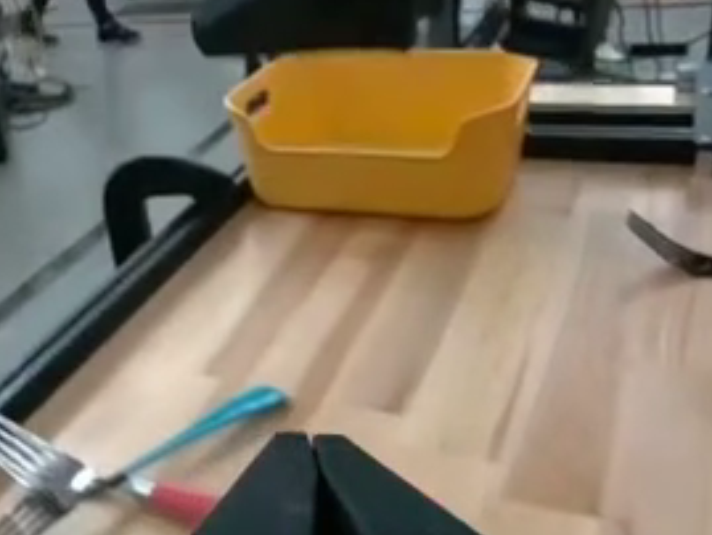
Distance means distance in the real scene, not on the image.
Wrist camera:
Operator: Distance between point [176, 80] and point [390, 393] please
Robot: 4089 mm
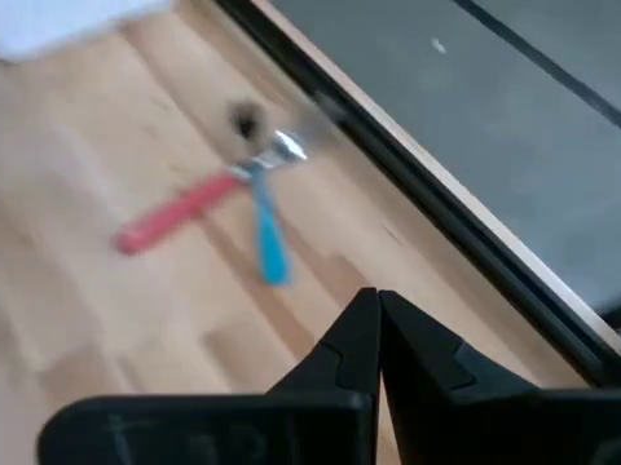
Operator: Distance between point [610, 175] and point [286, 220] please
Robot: 1512 mm
